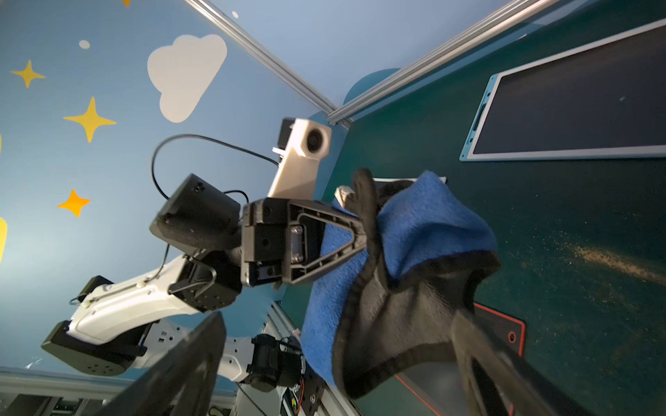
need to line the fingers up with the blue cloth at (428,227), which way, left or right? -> right
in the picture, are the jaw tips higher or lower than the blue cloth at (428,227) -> lower
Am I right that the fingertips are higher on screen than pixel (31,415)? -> yes
